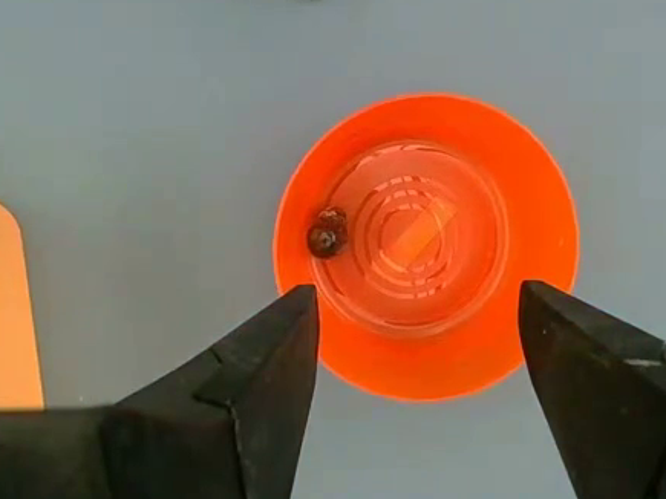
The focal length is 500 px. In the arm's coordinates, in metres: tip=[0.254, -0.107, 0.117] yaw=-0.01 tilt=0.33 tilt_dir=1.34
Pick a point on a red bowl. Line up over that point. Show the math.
Red bowl: pixel (427, 245)
Spot straight below the gripper: (373, 259)
Gap right in the image ≈ 0.025 m
Gap up in the image ≈ 0.006 m
Image right, in the arm's axes = (cos(yaw), sin(yaw)) = (cos(-0.01), sin(-0.01)) = (1.000, -0.010)
Image up, in the arm's axes = (-sin(yaw), cos(yaw)) = (0.010, 1.000)
Move = gap right × image right + gap up × image up = 0.025 × (1.000, -0.010) + 0.006 × (0.010, 1.000) = (0.025, 0.006) m
Goal = tip + move = (0.254, -0.107) + (0.025, 0.006) = (0.279, -0.101) m
Distance to move = √(0.025² + 0.006²) = 0.026 m
Lined up already (within 0.02 m)? 0.026 ≥ 0.02, so no
